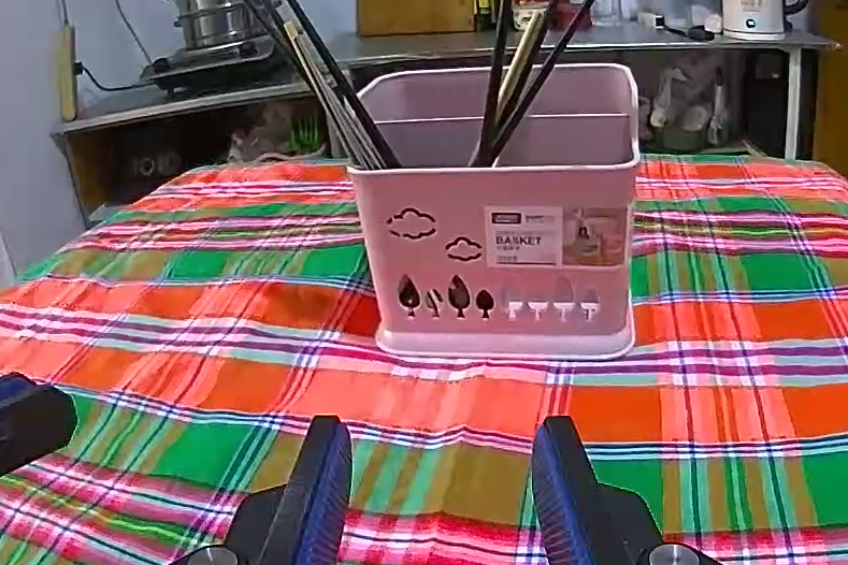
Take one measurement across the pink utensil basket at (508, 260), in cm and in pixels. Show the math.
Physical size ≈ 13.9 cm
Edges: (360, 217), (631, 209)
Apparent size = √((631 − 360)² + (217 − 209)²) = 271 px
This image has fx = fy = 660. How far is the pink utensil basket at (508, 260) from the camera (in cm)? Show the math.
Distance = focal length × physical size ÷ apparent size = 660 × 13.9 ÷ 271 = 33.9 cm
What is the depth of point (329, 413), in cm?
33.1
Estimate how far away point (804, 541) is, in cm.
21.5
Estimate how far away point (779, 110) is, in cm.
143.3
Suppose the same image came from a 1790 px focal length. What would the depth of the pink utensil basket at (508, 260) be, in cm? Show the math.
Distance = focal length × physical size ÷ apparent size = 1790 × 13.9 ÷ 271 = 91.8 cm
